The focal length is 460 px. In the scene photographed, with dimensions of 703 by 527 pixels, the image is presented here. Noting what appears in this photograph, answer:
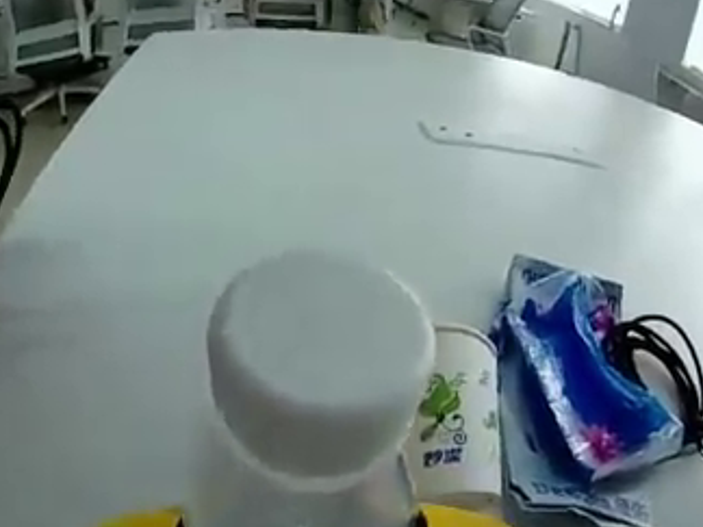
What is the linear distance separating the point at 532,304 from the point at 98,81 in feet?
9.506

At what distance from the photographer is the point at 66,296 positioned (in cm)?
27.8

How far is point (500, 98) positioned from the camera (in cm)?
75.4

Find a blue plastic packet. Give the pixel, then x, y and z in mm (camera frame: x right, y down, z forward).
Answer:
[571, 363], at (140, 59, 260)

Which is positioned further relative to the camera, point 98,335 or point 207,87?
point 207,87

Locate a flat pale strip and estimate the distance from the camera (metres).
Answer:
[506, 137], 0.604 metres

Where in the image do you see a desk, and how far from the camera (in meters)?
[94, 293], 0.284 meters

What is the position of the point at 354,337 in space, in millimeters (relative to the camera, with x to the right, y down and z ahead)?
(1, 11, 67)

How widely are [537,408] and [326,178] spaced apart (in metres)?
0.287

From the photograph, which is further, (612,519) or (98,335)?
(98,335)

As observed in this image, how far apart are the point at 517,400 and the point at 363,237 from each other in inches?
7.09

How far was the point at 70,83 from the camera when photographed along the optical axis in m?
2.258

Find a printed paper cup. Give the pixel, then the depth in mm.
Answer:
[458, 413], 190 mm

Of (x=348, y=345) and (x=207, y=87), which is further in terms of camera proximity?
(x=207, y=87)

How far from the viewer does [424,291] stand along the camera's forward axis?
33.3 cm

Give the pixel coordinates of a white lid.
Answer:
(304, 436)

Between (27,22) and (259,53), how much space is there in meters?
2.090

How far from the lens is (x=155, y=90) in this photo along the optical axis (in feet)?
1.959

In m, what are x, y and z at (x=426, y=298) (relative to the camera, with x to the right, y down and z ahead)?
(0.054, 0.024, 0.327)

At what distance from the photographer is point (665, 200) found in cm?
58.0

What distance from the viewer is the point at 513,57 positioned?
3102 millimetres

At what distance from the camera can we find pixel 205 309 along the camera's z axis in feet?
0.951

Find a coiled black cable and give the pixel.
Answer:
(673, 363)
